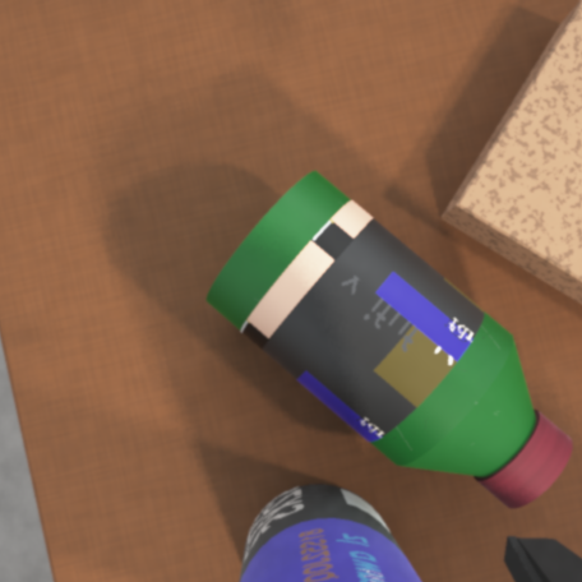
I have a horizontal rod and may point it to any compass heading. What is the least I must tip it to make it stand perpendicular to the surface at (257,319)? 37°
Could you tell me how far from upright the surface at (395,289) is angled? 67°
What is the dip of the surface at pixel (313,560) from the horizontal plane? 90°
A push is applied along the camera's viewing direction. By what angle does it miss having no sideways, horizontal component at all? 6°
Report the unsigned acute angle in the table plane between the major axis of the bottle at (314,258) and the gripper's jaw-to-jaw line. 40°
